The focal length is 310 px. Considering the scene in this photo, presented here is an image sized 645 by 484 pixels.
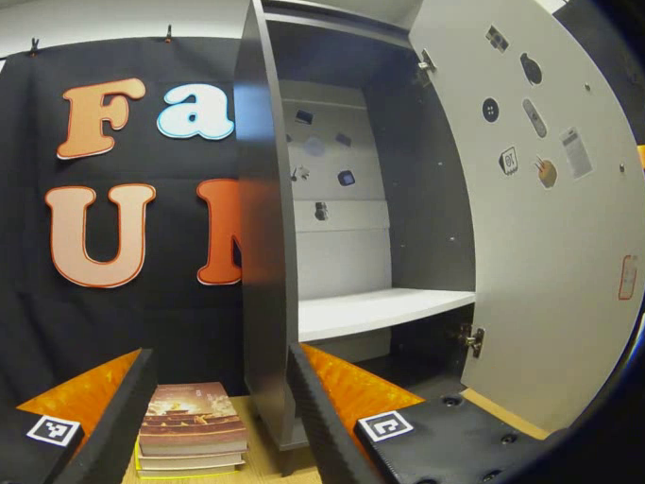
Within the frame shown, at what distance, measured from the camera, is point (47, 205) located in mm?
543

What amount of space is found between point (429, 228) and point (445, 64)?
386mm

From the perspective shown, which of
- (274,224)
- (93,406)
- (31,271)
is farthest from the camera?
(31,271)

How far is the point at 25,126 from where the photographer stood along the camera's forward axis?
497 mm

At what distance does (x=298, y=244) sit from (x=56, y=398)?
2.004 feet

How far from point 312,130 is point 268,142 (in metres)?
0.356

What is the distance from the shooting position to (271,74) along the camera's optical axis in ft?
1.205

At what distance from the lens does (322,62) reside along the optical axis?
0.603 m

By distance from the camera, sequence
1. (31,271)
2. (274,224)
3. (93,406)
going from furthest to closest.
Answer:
(31,271), (274,224), (93,406)

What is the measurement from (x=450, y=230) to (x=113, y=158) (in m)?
0.834

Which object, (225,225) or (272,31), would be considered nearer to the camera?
(272,31)

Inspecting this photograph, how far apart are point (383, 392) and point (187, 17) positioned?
1.998 metres

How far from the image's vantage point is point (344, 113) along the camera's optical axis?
757 millimetres

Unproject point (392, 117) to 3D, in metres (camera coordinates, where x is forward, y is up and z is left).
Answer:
(0.695, 0.338, -0.198)

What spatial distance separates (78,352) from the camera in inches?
22.76

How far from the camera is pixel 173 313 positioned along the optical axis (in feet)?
2.223

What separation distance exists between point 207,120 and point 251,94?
341mm

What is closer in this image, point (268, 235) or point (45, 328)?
point (268, 235)

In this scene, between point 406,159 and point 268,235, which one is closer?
point 268,235

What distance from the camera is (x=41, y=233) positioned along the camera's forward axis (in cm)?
53.7

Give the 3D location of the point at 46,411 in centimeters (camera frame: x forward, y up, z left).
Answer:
(5.6, -7.4, 8.5)

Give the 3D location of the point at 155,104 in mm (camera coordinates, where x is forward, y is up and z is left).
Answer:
(680, 452, 452)

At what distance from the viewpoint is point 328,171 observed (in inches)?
28.21
